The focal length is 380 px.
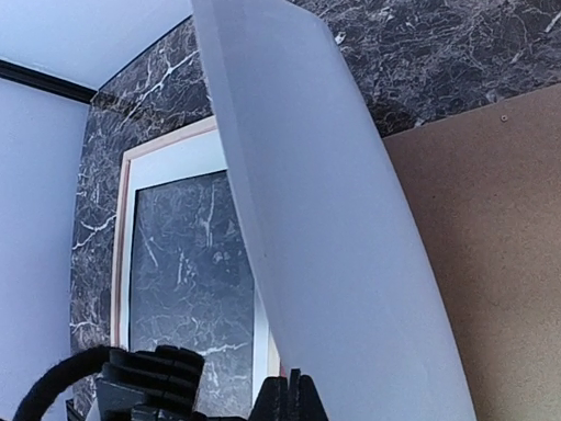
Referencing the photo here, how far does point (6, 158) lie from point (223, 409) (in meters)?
0.69

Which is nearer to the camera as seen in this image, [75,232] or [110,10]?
[110,10]

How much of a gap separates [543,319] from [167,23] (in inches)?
25.86

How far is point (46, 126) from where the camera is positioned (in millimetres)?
737

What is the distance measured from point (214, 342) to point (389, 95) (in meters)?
0.30

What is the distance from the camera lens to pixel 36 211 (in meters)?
0.70

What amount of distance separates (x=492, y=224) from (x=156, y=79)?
20.89 inches

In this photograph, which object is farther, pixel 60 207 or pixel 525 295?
pixel 60 207

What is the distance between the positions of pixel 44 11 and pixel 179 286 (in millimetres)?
534

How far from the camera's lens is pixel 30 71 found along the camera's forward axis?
26.93 inches

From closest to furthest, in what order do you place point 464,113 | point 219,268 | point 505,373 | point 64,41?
point 505,373
point 464,113
point 219,268
point 64,41

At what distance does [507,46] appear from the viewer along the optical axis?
22.9cm

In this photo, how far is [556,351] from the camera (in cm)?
18.2

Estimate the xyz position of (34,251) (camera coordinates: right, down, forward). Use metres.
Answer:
(-0.529, 0.091, 0.689)

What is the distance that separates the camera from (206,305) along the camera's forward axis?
40.1 centimetres

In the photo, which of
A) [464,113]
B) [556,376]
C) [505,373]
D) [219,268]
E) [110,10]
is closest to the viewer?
[556,376]

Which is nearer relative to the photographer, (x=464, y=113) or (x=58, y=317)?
(x=464, y=113)

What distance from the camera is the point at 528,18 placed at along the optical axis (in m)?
0.22

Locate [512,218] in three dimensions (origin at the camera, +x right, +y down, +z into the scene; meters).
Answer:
(0.152, 0.006, 0.215)

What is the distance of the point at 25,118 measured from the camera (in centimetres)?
69.8

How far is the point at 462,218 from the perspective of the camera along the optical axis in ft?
0.78

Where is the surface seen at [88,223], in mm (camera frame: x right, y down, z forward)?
(-372, 26, 666)

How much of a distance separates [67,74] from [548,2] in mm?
869
